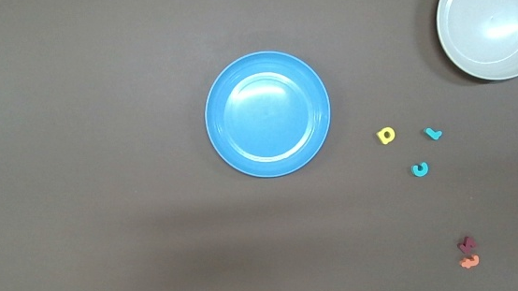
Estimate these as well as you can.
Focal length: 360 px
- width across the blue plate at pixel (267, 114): 19.7 centimeters
